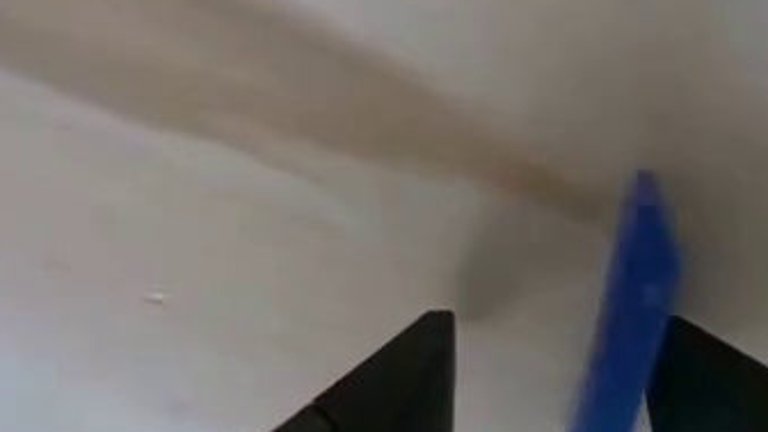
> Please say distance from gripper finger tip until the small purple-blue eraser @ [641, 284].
0.02 m
